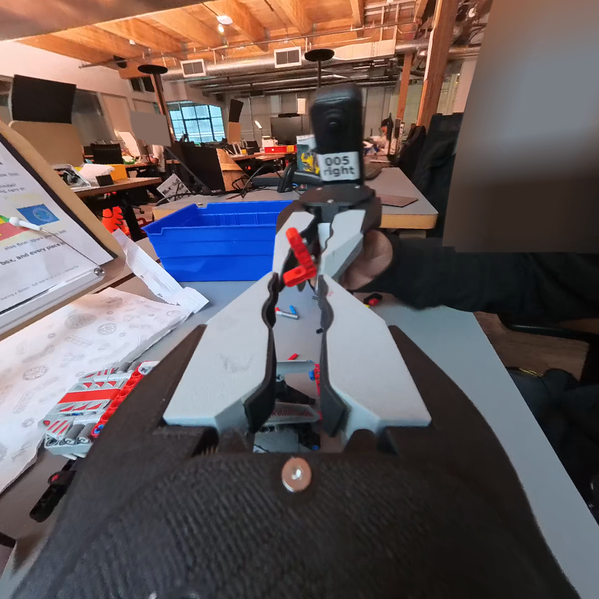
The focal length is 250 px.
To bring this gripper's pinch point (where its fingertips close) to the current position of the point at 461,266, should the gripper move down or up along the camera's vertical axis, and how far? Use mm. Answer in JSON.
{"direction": "up", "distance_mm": 29}

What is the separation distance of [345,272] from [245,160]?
385.0 cm

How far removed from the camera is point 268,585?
0.124ft

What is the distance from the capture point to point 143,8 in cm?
324.8

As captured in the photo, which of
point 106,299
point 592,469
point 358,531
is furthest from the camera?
point 106,299

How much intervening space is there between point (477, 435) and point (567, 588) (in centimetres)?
2.4

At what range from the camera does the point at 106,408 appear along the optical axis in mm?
152

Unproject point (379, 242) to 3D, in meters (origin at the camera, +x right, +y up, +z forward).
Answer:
(0.087, 0.062, 0.272)

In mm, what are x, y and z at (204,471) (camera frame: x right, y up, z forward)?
(-19, -34, 50)

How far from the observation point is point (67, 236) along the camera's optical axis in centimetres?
32.0

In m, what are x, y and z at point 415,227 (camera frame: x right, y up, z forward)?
(0.260, 0.162, 0.566)

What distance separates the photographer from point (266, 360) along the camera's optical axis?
79mm

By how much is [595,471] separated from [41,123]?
88.40 inches

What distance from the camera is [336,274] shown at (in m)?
0.175

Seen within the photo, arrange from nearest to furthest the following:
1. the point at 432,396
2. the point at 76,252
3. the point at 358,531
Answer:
the point at 358,531 < the point at 432,396 < the point at 76,252

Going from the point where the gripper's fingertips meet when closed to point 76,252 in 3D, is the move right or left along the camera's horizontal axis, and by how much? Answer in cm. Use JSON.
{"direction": "left", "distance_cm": 28.3}

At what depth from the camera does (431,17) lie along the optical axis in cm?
485.7

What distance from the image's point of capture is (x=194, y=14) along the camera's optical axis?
4633 mm

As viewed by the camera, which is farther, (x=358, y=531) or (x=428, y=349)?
(x=428, y=349)

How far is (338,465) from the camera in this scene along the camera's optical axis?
0.168 ft

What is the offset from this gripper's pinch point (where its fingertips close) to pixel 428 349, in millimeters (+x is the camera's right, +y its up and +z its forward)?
(149, -72, 136)

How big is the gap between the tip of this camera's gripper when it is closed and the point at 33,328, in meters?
0.339

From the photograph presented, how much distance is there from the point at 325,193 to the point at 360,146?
0.050 m

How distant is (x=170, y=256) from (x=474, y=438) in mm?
464

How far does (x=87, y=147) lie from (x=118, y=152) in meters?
0.438

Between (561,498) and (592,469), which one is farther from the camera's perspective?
(592,469)
